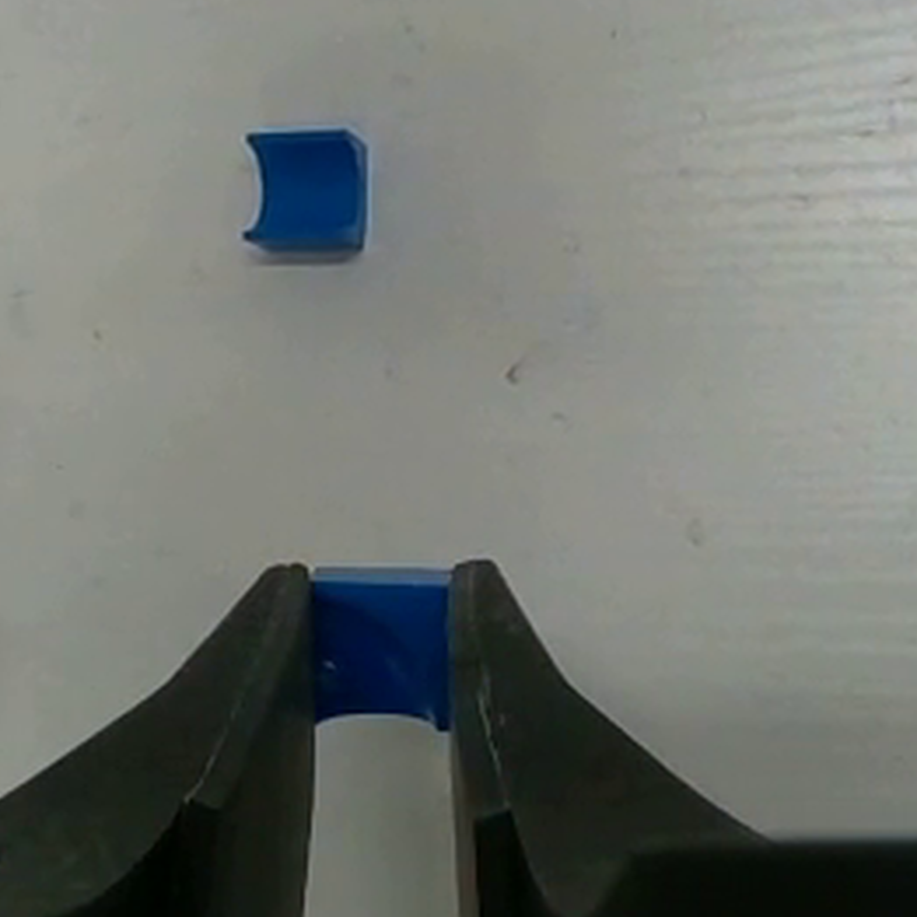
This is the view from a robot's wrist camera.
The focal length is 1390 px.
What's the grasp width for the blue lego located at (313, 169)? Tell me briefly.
Just about 16 millimeters.
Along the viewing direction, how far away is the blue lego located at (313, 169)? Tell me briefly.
Roughly 204 millimeters.
